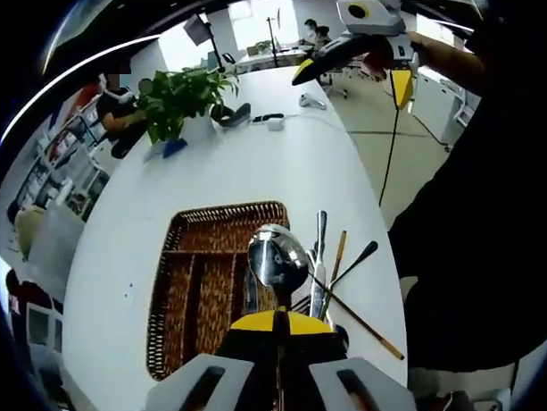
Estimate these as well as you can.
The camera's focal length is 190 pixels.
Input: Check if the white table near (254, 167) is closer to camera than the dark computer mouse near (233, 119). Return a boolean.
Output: True
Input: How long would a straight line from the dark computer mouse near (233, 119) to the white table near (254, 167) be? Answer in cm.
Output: It's about 28.1 centimeters.
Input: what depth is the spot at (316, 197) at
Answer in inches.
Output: Somewhere near 15.9 inches.
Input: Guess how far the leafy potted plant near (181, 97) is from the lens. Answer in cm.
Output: The depth is 46.8 centimeters.
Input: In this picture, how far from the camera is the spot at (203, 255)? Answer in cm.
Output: That's 32.0 centimeters.
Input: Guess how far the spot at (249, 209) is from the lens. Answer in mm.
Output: The spot at (249, 209) sits about 369 millimeters away.
